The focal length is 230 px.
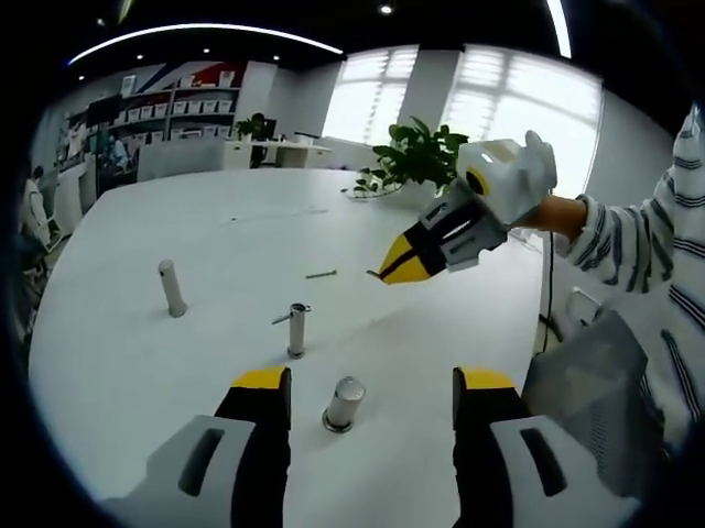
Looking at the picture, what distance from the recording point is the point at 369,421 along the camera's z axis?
174mm

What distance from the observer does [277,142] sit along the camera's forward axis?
272.3 cm

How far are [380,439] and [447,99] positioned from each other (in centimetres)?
295.3

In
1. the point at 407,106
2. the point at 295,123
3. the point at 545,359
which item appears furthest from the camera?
the point at 295,123

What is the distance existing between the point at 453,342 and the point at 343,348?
0.493ft

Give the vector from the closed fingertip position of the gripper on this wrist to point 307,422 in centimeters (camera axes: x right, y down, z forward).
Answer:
(-5.4, 7.1, 4.4)

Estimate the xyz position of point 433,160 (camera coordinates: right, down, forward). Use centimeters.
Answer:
(23.3, -38.9, 74.5)

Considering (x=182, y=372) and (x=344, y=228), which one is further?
(x=344, y=228)

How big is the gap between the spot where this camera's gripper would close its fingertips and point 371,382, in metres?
0.112

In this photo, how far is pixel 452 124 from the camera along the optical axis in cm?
215.4

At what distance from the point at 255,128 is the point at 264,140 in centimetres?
34.8

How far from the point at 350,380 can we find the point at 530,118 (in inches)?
106.71

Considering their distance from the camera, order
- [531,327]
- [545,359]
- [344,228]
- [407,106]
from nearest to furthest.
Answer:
[545,359], [531,327], [344,228], [407,106]

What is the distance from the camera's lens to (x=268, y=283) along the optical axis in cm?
30.0

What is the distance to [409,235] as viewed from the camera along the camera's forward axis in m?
0.229

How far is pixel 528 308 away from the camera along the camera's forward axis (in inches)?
16.76

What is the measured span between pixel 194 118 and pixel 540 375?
5270 mm

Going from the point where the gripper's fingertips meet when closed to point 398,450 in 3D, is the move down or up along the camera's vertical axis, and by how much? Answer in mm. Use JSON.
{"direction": "down", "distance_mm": 97}

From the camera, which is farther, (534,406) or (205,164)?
(205,164)

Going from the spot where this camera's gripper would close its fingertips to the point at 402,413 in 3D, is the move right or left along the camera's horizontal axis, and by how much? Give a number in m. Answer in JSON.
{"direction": "right", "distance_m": 0.029}

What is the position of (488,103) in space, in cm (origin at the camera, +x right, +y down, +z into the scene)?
(130.1, -178.8, 180.0)

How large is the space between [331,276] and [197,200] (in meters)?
0.465

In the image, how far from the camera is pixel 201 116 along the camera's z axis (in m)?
2.827

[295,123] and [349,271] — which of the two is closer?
[349,271]

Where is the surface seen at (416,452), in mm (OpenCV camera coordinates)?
(42, 160, 153)

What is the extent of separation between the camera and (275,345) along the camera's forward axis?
220 millimetres

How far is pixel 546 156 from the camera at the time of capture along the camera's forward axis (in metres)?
0.115
